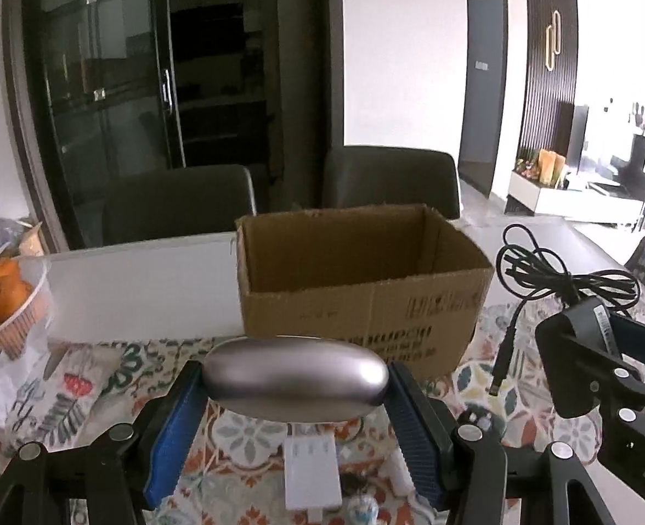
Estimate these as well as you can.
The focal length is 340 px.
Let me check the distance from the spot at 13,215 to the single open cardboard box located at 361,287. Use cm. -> 193 cm
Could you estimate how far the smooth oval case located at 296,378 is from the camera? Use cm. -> 9 cm
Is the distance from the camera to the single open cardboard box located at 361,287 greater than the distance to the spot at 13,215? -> no
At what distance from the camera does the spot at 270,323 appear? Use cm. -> 26 cm
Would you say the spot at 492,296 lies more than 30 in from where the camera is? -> no
